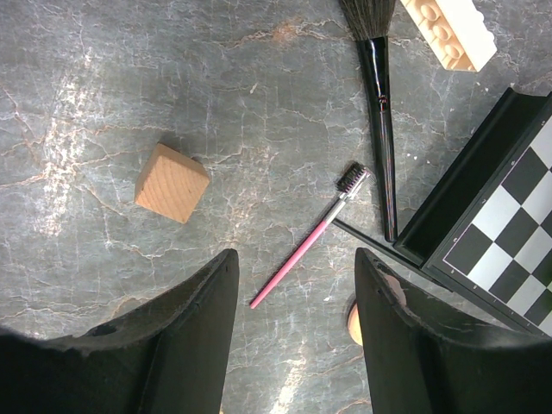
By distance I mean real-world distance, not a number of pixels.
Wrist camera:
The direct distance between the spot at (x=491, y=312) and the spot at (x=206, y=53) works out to 31.7 cm.
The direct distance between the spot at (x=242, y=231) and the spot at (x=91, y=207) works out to 9.3 cm.
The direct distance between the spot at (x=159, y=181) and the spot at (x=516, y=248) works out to 28.7 cm.
